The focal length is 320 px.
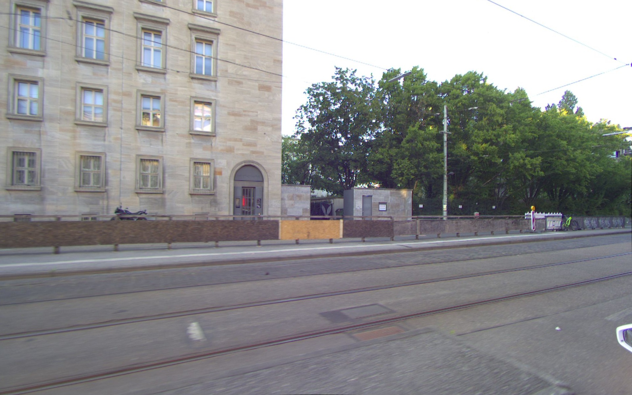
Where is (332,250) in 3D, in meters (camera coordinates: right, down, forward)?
(0.44, 1.49, 10.02)

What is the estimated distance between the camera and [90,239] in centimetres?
928

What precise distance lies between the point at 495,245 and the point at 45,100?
1017 inches

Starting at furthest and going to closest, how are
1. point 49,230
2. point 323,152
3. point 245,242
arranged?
point 323,152, point 245,242, point 49,230

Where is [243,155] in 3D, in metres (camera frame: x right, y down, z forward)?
(-5.61, -3.21, 24.15)

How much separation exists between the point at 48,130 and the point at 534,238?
27933 mm

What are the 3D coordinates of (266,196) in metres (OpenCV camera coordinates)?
(-3.94, -0.25, 24.79)

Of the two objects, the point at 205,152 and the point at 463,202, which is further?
the point at 463,202

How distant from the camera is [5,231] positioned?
853 cm

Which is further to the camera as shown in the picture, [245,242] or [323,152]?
[323,152]

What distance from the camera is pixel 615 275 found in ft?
23.3

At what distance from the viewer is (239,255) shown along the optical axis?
8751 mm

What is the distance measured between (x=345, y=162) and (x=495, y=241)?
22.0 metres

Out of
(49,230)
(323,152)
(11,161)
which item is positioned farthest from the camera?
(323,152)

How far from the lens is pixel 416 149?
96.3 feet

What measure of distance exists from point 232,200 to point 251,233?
44.5 ft

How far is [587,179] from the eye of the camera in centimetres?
4212

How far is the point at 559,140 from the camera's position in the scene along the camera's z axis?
32365mm

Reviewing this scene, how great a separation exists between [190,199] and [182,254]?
1517 cm

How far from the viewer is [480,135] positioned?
2964 centimetres

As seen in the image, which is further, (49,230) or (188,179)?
(188,179)

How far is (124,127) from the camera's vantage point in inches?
842

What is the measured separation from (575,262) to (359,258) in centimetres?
578
